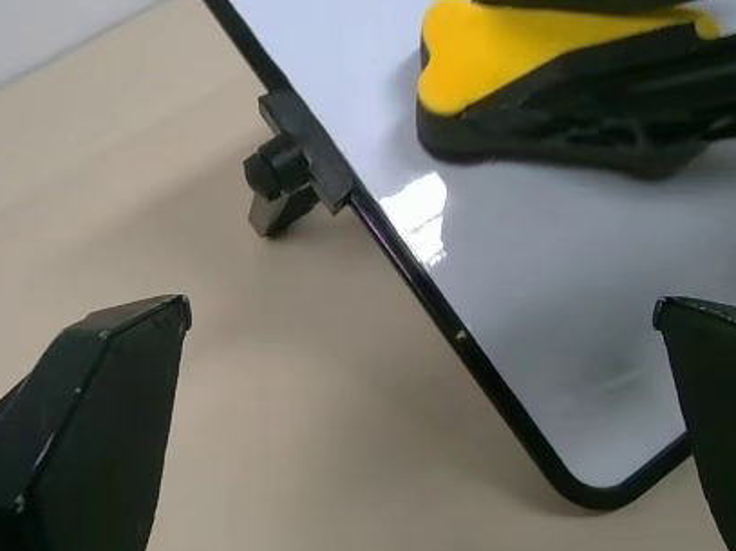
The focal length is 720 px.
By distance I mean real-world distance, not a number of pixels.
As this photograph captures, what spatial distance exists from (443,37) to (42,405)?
12.3 centimetres

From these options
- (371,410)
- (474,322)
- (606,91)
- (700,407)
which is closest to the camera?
(700,407)

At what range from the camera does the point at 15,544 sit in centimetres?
6.0

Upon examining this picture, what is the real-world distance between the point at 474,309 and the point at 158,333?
0.088 metres

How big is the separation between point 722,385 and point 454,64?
0.312 feet

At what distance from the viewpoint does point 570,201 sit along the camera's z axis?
6.73 inches

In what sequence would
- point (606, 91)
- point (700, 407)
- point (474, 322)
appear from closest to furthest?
1. point (700, 407)
2. point (606, 91)
3. point (474, 322)

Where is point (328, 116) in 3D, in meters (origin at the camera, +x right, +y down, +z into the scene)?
(-0.010, -0.039, 0.173)

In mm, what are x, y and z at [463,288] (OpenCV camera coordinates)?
(22, 3, 165)

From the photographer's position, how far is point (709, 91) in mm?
129

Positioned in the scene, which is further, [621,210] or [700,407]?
[621,210]

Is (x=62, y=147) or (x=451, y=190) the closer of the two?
(x=451, y=190)

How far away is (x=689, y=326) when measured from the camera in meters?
0.100

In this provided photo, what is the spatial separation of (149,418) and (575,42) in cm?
12.2

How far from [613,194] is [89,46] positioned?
0.312 meters

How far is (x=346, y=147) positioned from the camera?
0.171 m

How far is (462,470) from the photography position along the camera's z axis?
18.7cm

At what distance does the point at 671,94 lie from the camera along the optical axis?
0.131m

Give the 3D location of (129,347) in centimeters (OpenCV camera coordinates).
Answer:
(-2.7, 0.8, 8.0)

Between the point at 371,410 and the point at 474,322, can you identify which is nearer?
the point at 474,322

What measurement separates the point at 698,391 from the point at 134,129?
284 millimetres

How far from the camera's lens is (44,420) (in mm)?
66

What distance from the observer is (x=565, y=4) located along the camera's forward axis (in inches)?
6.16
